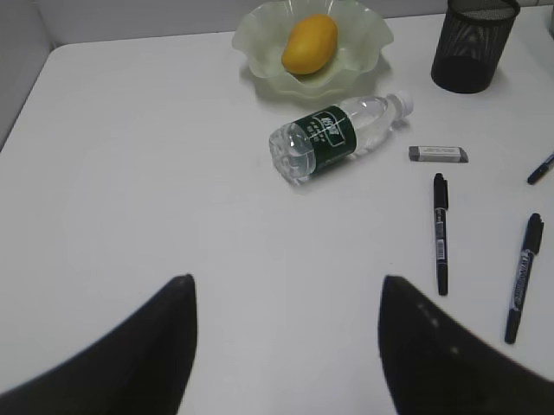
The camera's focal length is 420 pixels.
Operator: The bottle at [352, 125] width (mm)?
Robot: 54 mm
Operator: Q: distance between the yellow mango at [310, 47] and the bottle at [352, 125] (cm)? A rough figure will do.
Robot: 16 cm
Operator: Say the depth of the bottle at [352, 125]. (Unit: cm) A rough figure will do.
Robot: 45 cm
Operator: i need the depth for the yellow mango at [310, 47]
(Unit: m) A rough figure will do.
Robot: 0.56 m
